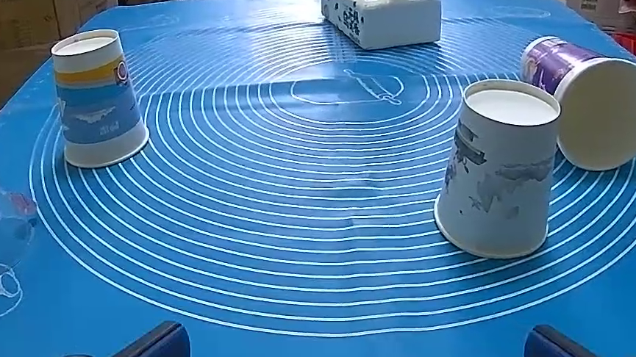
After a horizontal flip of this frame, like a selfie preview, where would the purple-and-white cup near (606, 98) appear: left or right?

left

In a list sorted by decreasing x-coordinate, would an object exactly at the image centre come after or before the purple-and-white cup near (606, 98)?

after

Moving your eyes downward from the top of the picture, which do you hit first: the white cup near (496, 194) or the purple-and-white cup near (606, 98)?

the purple-and-white cup

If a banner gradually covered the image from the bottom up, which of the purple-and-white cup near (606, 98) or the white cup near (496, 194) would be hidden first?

the white cup

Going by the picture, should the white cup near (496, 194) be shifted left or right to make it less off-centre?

left

